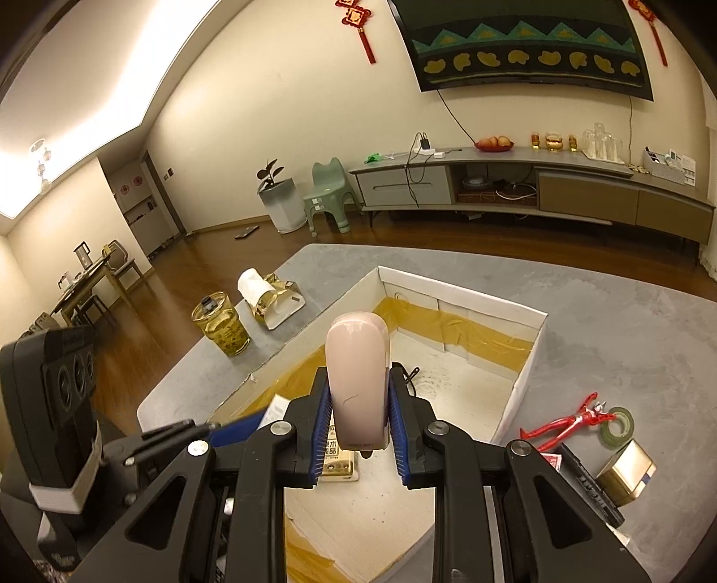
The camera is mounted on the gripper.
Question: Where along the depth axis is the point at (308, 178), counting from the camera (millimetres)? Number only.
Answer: 2223

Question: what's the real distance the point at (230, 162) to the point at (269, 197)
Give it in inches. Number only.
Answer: 42.8

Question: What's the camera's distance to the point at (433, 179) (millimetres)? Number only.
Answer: 1353

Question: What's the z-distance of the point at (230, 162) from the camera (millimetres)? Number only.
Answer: 2603

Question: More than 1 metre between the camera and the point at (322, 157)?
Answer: yes

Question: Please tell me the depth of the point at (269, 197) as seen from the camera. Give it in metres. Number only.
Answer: 2.153

